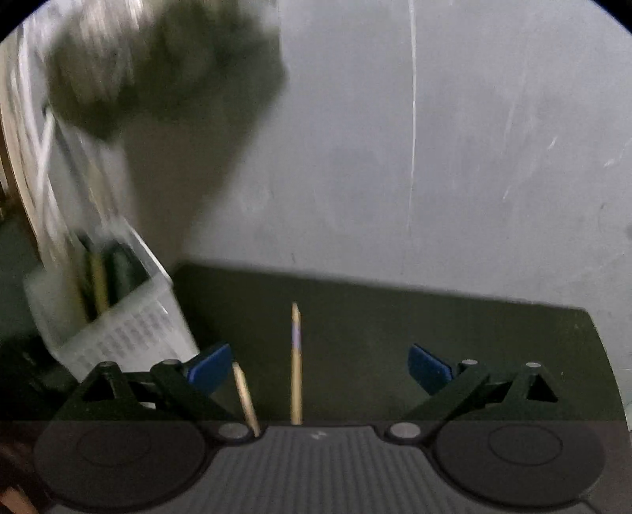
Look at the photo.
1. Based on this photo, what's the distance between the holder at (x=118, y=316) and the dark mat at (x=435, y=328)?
31.4 cm.
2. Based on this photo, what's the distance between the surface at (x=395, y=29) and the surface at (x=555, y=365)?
39.6 cm.
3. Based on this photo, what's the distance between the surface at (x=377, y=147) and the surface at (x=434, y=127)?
6.3 cm.
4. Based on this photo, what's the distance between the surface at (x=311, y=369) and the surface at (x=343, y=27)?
34.4 cm.
